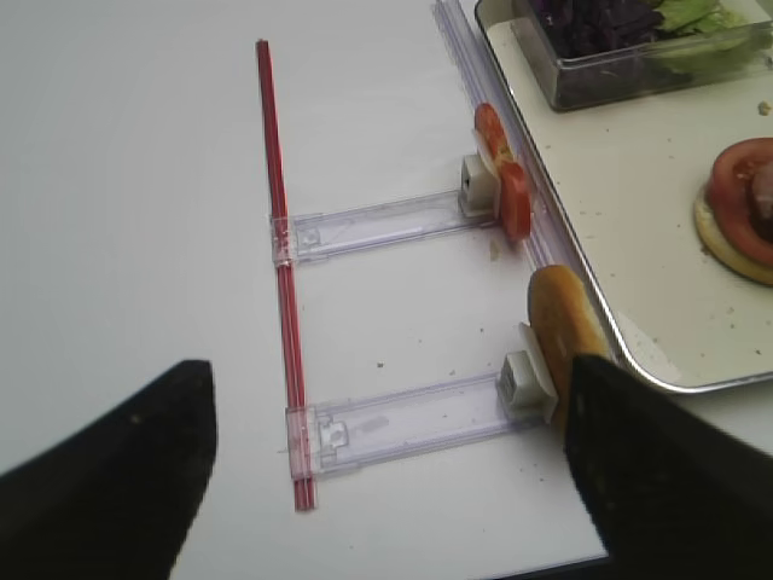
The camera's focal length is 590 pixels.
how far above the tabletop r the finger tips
about 21.1 centimeters
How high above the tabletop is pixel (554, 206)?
about 1.6 centimeters
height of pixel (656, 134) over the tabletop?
about 0.0 centimeters
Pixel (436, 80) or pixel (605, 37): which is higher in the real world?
pixel (605, 37)
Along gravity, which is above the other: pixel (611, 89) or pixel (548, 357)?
pixel (548, 357)
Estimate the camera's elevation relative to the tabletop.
about 32.7 centimeters
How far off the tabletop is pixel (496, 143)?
about 5.7 centimeters
